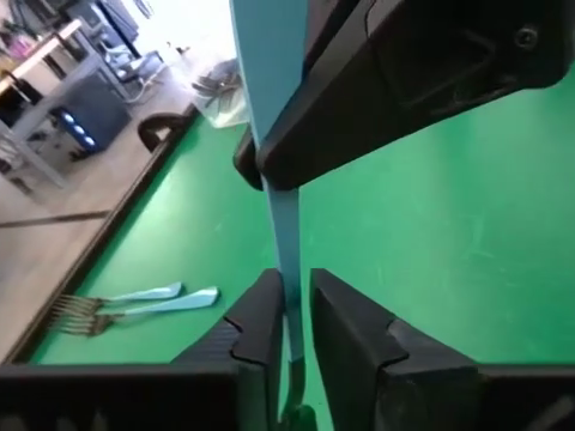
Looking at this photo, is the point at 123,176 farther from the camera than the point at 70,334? yes
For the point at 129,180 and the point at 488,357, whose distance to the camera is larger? point at 129,180
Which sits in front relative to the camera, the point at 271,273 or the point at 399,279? point at 271,273
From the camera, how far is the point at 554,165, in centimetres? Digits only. 31.0
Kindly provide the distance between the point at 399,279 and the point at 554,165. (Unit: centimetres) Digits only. 14.9
